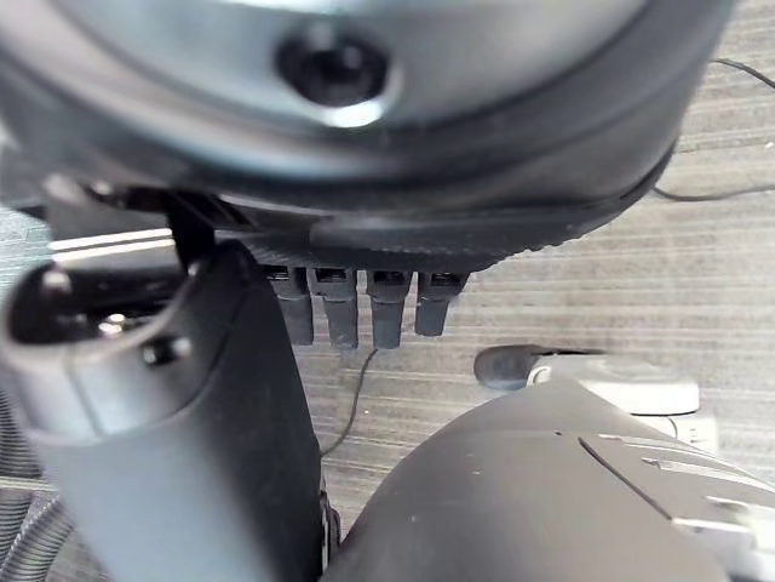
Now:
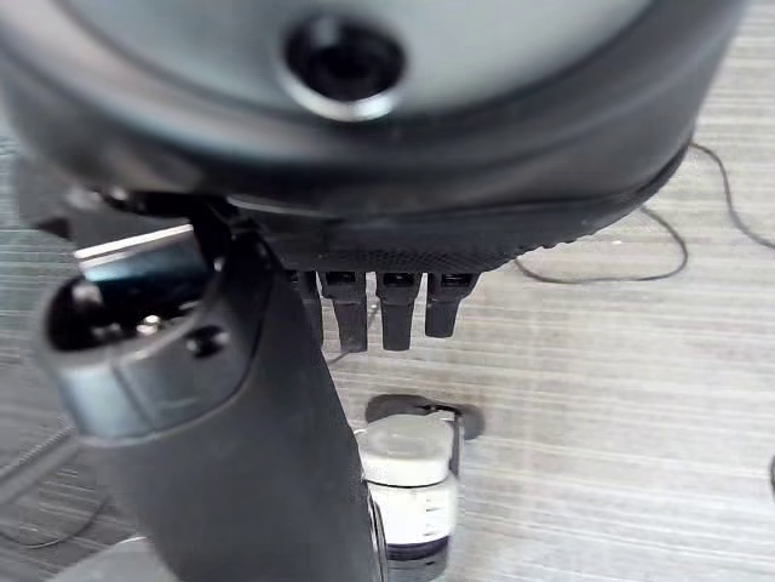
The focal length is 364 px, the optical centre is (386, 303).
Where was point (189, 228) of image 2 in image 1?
moved
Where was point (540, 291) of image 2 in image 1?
[676, 212]
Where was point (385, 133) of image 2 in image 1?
moved
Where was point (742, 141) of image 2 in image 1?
out of view
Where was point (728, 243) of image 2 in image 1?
out of view
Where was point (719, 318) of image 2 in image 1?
out of view
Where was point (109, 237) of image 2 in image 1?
moved
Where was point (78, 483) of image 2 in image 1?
hidden
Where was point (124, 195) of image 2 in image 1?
moved
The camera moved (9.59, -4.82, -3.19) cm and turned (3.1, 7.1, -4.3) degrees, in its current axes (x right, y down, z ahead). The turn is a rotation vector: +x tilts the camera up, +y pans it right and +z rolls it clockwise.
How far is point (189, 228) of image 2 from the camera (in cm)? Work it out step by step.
Match in image 1: it moved, so can't triangulate
Depth by eye ≈ 4.8 cm
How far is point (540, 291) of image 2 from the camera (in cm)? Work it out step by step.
Match in image 1: (676, 212)
Lens distortion: small
Without the rotation = (676, 212) rotated by (-3.1, -7.1, 4.3) degrees = (611, 258)
Disparity in x = 611 − 540 = 71 px
Pixels from centre = 611 − 386 = 225 px
Depth = (focal length × move right − pixels from centre × move ahead) / disparity = (364 × 9.59 − 225 × (-3.19)) / 71 = (3490.76 − (-717.75)) / 71 = 4208.51 / 71 = 59.3 cm
